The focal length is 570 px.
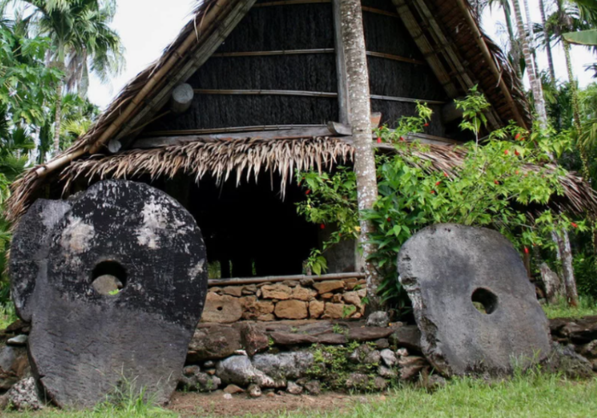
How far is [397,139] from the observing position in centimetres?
523

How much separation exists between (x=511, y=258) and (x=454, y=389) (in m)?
1.37

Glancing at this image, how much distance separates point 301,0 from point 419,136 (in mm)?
2354

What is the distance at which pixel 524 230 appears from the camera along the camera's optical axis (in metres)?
5.85

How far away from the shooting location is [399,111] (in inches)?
301

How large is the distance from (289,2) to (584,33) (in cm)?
413

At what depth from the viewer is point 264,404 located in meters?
3.88

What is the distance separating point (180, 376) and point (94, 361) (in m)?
0.60

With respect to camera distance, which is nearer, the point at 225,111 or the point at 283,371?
the point at 283,371

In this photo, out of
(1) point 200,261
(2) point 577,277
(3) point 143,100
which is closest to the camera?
(1) point 200,261

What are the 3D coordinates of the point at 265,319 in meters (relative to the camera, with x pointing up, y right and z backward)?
(-1.26, -0.38, -6.45)

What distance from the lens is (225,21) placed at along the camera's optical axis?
259 inches

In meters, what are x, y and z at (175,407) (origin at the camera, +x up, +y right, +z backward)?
(-1.33, -0.82, -3.78)

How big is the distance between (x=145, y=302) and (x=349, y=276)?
3102mm

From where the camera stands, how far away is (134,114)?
6.47 meters

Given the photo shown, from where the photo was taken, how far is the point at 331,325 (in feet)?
14.8

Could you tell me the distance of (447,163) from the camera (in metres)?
6.43

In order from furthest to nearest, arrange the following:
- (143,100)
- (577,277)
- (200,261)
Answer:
(577,277) > (143,100) > (200,261)

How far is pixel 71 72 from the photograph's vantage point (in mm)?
21766

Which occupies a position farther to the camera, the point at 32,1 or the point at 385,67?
the point at 32,1

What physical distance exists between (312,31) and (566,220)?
397 centimetres

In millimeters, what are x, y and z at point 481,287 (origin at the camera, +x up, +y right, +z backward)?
(-603, 1412, -4359)
